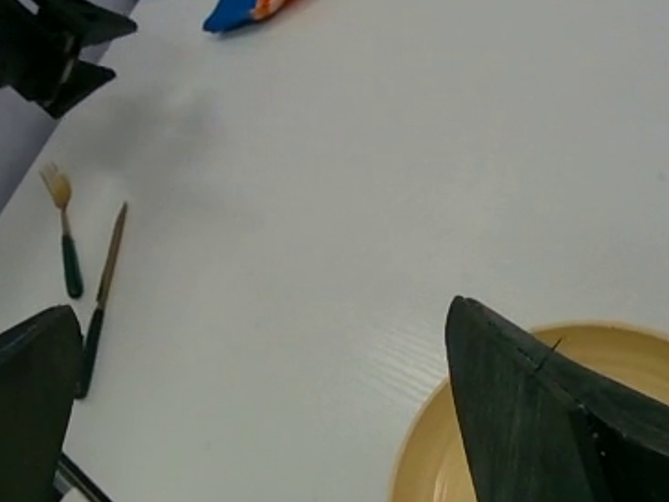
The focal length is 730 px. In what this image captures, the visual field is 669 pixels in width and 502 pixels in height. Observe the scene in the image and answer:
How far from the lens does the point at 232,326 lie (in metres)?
0.548

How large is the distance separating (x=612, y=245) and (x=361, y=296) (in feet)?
0.535

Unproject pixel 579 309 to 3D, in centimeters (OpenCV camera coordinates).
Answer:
(13.6, 3.2, 41.4)

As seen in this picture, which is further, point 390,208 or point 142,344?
point 142,344

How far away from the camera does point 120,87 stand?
792 mm

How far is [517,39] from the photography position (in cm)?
51.9

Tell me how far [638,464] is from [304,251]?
47.4cm

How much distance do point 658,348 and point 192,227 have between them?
387 mm

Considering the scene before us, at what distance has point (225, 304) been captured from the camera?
56.2cm

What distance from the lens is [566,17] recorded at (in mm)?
504

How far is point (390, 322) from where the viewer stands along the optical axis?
47.6cm

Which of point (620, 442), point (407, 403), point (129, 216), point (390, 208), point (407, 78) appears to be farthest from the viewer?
point (129, 216)

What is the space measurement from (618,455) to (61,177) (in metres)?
0.769

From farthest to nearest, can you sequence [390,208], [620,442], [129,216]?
1. [129,216]
2. [390,208]
3. [620,442]

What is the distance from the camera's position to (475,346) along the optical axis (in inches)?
5.05

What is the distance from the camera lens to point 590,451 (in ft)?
0.265

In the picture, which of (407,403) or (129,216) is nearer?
(407,403)

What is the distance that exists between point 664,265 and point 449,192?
0.145 m

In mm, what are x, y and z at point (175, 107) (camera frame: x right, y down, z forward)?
(-159, -143, 714)

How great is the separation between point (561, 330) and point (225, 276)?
10.79 inches

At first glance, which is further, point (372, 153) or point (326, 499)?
point (372, 153)

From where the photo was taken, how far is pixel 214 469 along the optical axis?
1.639 ft

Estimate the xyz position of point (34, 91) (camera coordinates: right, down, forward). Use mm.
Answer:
(-248, -132, 578)
